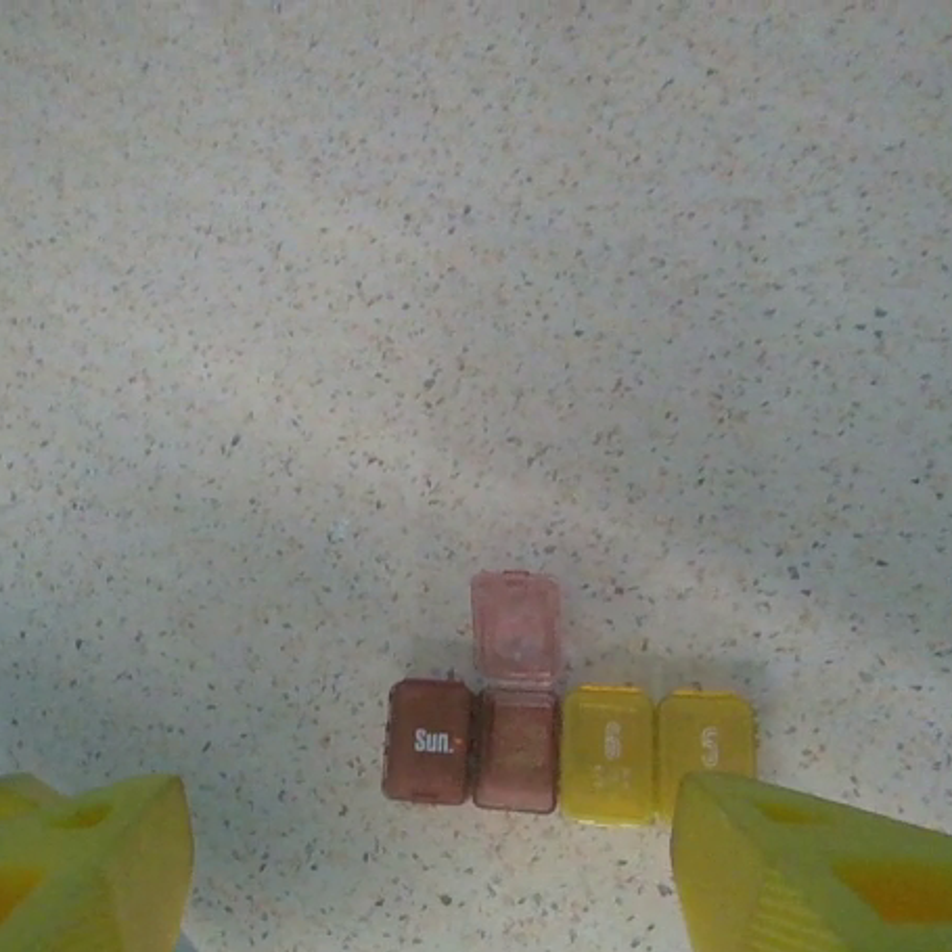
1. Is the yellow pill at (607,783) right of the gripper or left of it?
Right
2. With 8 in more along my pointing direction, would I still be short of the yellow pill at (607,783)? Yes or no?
No
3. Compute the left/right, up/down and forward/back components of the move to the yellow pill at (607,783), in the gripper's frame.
Right by 2.2 in, then down by 4.4 in, then forward by 4.7 in
